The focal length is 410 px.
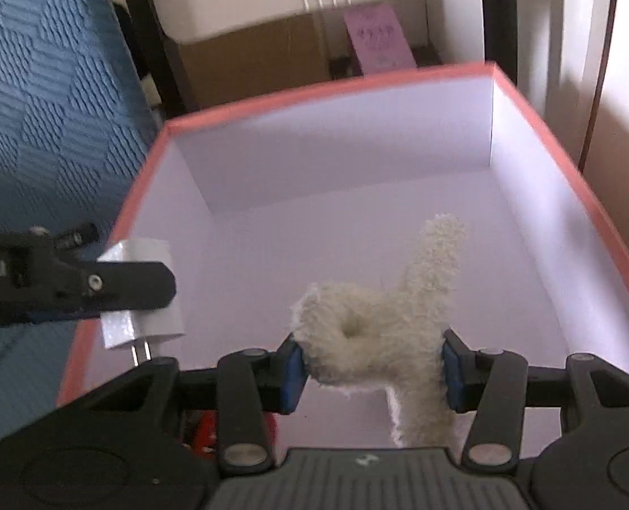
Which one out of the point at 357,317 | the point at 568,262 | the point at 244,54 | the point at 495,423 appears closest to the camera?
the point at 495,423

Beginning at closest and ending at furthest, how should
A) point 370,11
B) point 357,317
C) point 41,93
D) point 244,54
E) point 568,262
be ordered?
point 357,317, point 568,262, point 41,93, point 244,54, point 370,11

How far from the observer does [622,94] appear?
10.47 inches

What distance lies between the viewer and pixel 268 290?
36.2 centimetres

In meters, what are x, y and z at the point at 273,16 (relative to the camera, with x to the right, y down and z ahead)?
(-0.042, -0.208, 0.320)

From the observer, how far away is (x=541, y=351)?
0.845ft

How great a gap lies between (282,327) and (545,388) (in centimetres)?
27.0

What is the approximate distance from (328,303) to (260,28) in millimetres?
875

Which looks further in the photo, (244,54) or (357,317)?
(244,54)

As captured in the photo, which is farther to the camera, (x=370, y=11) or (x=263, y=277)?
(x=370, y=11)

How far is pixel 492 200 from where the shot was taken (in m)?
0.36

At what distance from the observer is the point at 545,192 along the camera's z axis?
255 millimetres

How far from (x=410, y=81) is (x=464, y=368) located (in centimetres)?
30.1

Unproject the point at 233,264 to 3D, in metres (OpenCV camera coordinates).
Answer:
(-0.077, 0.009, 0.389)

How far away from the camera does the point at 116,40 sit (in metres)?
0.33

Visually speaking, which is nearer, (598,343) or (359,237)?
(598,343)

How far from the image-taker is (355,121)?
36.0cm

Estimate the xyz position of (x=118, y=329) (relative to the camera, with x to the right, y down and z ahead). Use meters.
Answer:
(-0.070, 0.027, 0.134)

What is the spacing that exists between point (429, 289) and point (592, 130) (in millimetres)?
340

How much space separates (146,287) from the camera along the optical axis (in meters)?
0.13

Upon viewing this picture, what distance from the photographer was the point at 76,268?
104 mm

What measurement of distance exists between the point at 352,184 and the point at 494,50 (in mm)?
200

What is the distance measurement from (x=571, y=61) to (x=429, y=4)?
1023mm
